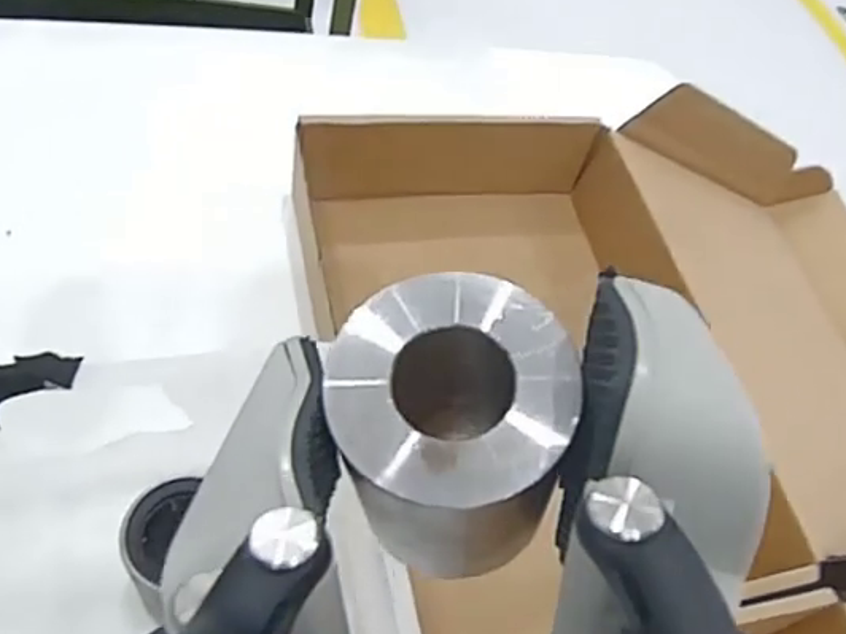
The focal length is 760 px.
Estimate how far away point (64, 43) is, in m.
0.528
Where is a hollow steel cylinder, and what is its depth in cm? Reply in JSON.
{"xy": [455, 490], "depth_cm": 10.6}
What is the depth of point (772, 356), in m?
0.463
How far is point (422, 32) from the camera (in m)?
1.624
